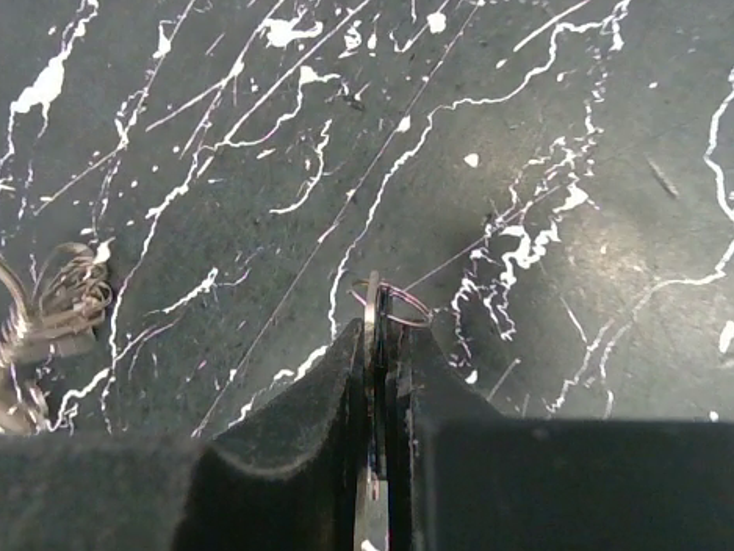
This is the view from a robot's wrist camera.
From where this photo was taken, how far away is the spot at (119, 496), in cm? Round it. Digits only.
3
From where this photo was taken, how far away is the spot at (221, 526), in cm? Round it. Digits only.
4
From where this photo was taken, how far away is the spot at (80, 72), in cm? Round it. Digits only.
24
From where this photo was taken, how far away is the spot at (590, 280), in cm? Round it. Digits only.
20
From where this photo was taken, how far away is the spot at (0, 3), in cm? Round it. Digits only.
25
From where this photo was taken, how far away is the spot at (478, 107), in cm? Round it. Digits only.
21
